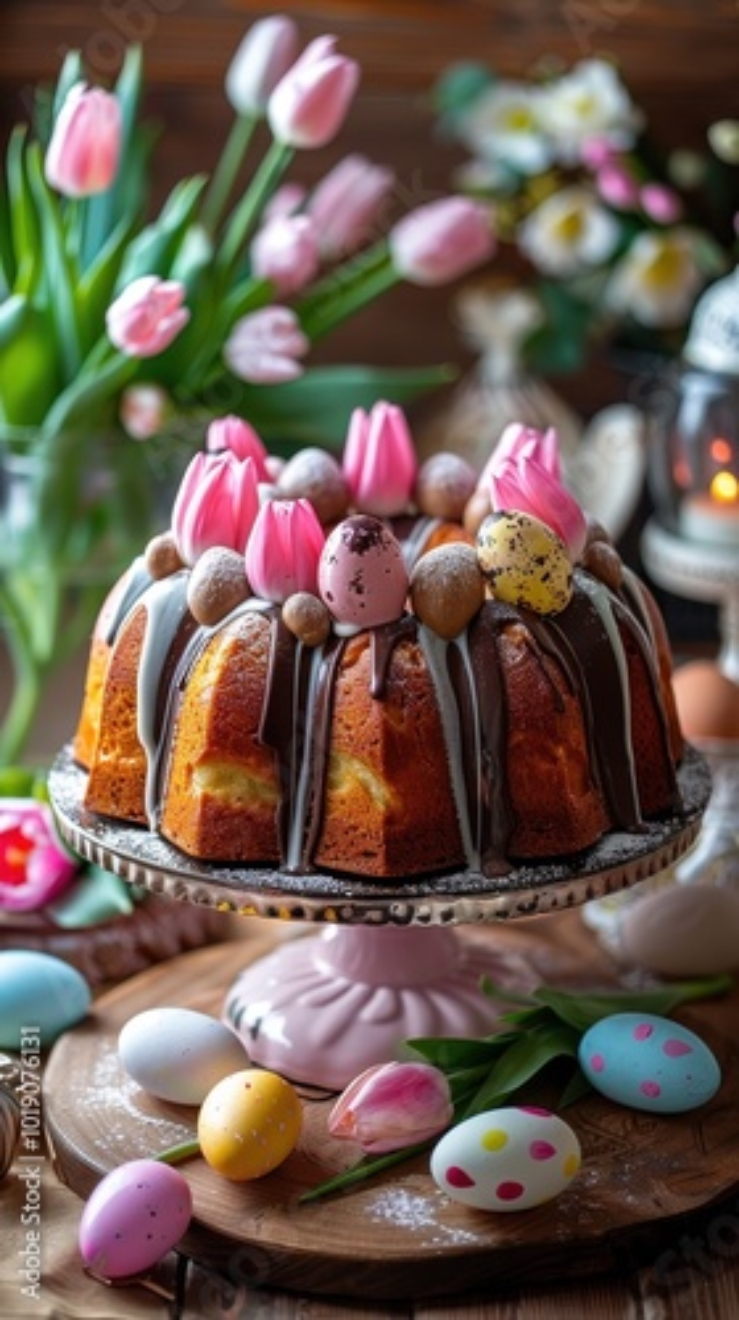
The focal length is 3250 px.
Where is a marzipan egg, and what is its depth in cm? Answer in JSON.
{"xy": [508, 1160], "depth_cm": 121.3}
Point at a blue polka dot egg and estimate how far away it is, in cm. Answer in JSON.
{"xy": [647, 1062], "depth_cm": 129.7}
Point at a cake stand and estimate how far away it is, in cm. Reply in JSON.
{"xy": [370, 933], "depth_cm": 136.7}
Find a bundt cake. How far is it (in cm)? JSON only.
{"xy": [381, 663], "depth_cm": 124.7}
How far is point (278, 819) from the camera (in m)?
1.256
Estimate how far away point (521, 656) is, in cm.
125.8
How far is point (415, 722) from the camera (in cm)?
125.1
